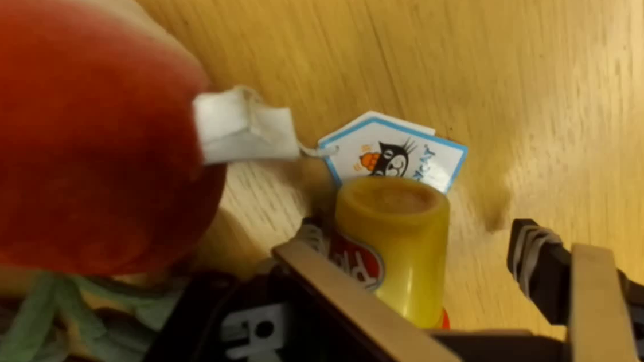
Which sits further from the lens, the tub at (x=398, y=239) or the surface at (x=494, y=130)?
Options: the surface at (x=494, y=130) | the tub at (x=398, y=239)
the surface at (x=494, y=130)
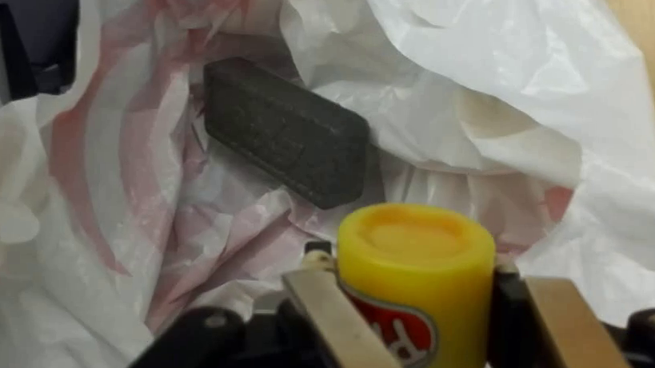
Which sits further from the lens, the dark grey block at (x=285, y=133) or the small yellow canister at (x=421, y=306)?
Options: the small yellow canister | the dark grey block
the dark grey block
